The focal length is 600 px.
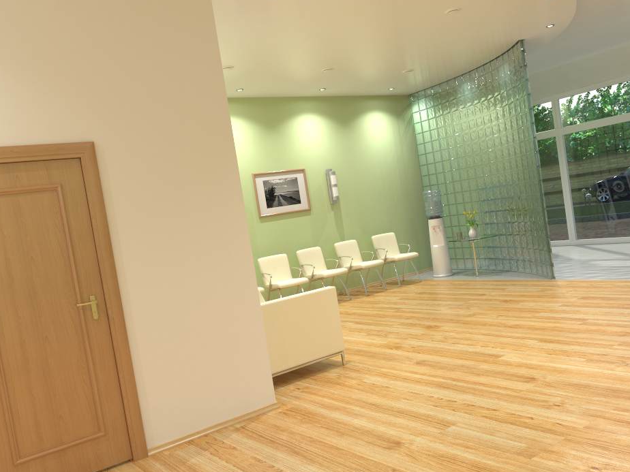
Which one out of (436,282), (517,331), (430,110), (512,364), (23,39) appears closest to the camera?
(23,39)

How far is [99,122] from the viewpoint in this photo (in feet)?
13.1

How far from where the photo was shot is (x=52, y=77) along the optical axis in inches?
151

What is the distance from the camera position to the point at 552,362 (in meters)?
4.72

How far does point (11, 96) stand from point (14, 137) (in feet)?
0.81

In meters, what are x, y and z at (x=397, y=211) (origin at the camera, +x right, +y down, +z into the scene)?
(1.52, -0.45, 11.09)

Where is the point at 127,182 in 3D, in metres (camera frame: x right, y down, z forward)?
(-1.26, -0.36, 4.08)

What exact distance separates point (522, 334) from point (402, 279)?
16.9ft

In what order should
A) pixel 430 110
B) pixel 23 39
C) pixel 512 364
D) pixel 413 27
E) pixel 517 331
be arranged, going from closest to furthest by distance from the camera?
pixel 23 39, pixel 512 364, pixel 517 331, pixel 413 27, pixel 430 110

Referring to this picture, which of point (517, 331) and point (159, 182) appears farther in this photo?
point (517, 331)

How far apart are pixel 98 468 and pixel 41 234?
1.54m

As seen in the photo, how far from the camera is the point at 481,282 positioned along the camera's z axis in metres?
9.11

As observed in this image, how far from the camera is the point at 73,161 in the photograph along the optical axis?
3897mm

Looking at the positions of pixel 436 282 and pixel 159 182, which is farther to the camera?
pixel 436 282

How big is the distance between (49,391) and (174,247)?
3.98 feet

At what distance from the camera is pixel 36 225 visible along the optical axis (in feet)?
12.3

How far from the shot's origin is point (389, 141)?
11.1 metres

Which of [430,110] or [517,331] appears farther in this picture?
[430,110]

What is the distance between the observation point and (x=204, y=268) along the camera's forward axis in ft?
14.3

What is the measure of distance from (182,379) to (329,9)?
374 cm

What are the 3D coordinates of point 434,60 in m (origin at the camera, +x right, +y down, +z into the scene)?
(1.74, -2.55, 8.82)

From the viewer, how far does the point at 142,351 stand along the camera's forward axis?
4069 mm

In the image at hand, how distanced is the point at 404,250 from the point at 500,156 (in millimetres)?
2532
